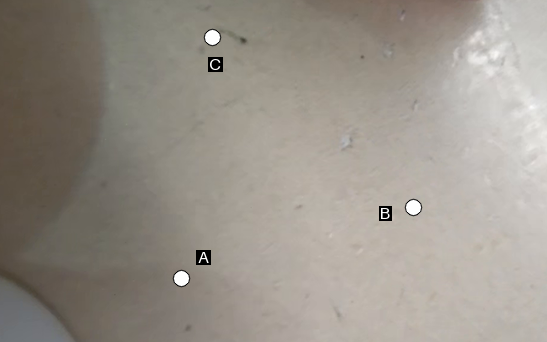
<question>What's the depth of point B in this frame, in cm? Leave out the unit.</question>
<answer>10.5</answer>
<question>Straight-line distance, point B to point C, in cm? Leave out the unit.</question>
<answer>6.9</answer>
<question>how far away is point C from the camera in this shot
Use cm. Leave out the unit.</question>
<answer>11.5</answer>
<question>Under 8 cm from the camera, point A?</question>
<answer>no</answer>
